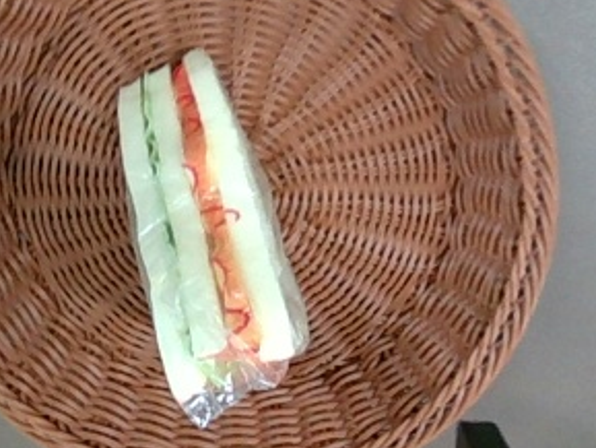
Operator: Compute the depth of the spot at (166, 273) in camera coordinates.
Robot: 30.9 centimetres from the camera.
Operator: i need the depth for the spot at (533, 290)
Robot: That's 35.4 centimetres.
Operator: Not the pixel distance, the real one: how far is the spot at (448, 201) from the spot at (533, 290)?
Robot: Straight line: 6.2 centimetres.
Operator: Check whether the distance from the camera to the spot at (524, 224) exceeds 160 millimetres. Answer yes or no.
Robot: yes
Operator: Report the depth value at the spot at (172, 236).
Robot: It's about 31.8 centimetres away.
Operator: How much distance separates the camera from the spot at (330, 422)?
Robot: The depth is 39.8 centimetres.
